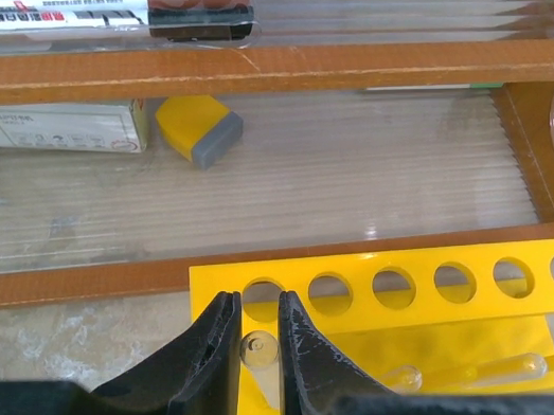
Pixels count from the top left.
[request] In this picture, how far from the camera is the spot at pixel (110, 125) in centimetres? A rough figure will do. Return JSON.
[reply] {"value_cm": 29}
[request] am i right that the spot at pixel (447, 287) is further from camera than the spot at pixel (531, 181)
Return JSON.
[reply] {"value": false}
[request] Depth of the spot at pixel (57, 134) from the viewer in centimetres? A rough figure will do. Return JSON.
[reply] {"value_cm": 30}
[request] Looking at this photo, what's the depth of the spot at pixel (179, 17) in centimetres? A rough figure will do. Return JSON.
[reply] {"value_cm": 18}
